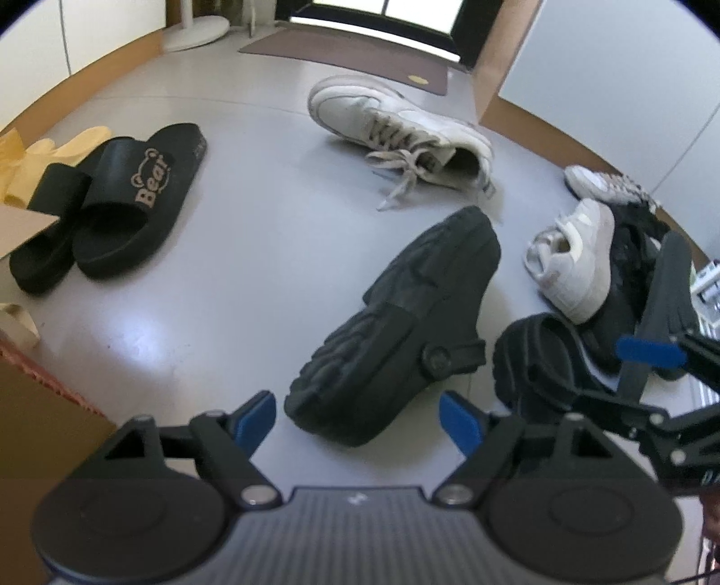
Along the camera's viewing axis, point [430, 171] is 18 in out.
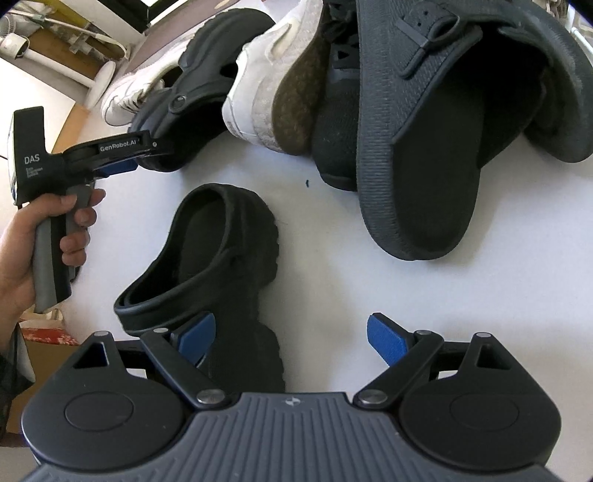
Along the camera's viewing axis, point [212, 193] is 10 in out.
